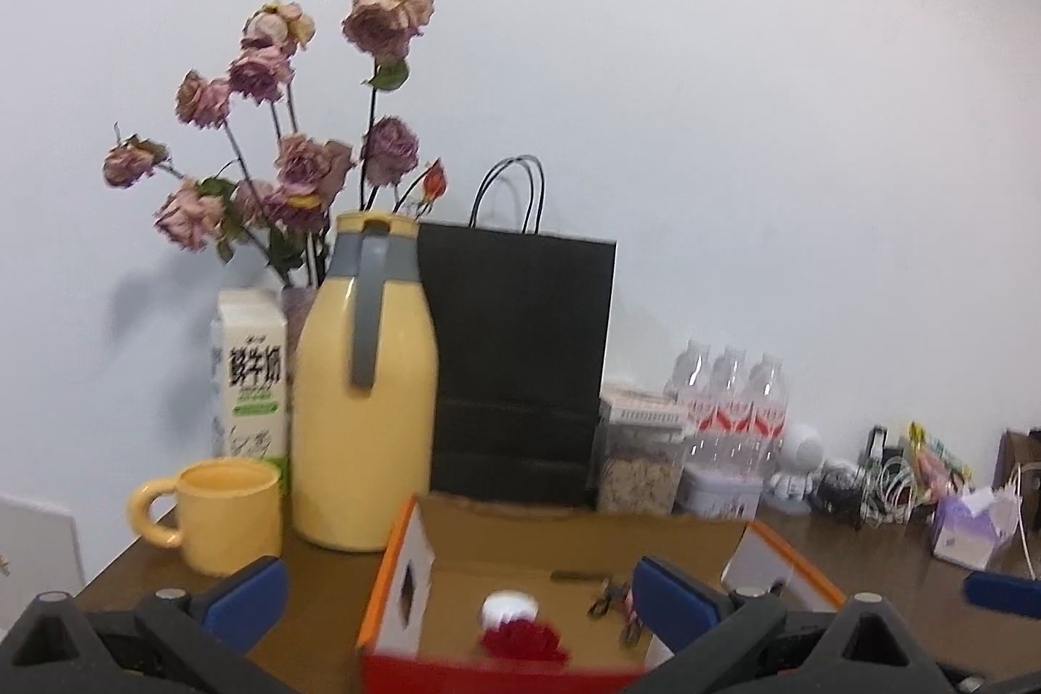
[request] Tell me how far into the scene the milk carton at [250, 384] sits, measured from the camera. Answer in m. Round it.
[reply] Approx. 0.55 m.
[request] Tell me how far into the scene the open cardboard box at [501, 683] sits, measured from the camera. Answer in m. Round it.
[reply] Approx. 0.25 m.
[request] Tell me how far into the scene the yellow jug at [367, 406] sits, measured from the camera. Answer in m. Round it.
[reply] Approx. 0.47 m.
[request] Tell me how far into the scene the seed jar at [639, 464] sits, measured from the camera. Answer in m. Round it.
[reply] Approx. 0.62 m.
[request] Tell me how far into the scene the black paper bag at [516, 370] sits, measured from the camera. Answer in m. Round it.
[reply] Approx. 0.62 m.
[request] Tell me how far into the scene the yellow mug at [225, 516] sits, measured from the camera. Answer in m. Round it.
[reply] Approx. 0.41 m.
